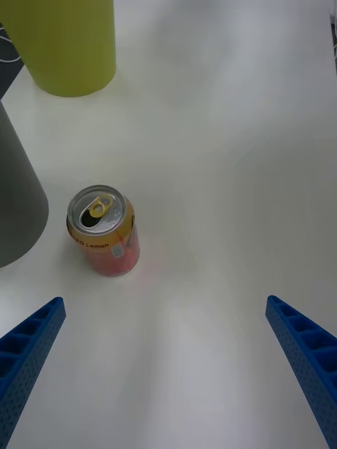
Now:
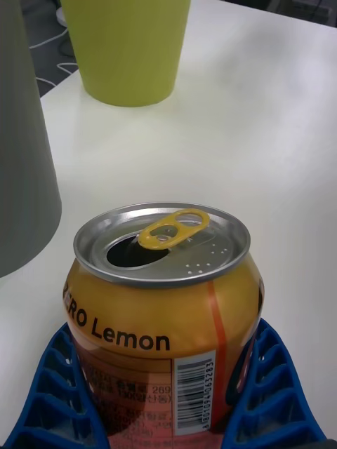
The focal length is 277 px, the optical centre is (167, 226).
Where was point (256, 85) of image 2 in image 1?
[189, 51]
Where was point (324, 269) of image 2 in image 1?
[248, 207]
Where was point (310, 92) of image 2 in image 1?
[238, 50]
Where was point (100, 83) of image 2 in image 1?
[49, 80]
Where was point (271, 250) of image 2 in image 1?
[209, 200]
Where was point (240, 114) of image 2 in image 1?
[177, 85]
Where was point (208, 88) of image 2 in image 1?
[146, 63]
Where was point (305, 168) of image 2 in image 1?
[233, 127]
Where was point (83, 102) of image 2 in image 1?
[38, 98]
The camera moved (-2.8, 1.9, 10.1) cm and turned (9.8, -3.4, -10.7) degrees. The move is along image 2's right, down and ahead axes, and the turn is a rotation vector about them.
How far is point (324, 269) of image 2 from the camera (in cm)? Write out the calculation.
In image 1: (248, 207)
Lens distortion: small
Corrected for the turn = (248, 207) rotated by (-9.8, 3.4, 10.7) degrees = (265, 272)
Disparity in x = 265 - 324 = -59 px
Pixels from centre = 265 - 167 = 98 px
Depth = (focal length * move right - pixels from centre * move ahead) / disparity = (277 * (-2.8) - 98 * 10.1) / (-59) = (-775.6 - 989.8) / (-59) = -1765.4 / (-59) = 29.9 cm
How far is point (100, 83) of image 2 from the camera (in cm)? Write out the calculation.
In image 1: (49, 80)
Lens distortion: small
Corrected for the turn = (49, 80) rotated by (-9.8, 3.4, 10.7) degrees = (98, 122)
Disparity in y = 122 - 83 = 39 px
Pixels from centre = 122 - 226 = -104 px
Depth = (focal length * move down - pixels from centre * move ahead) / disparity = (277 * 1.9 - (-104) * 10.1) / 39 = (526.3 - (-1050.4)) / 39 = 1576.7 / 39 = 40.4 cm
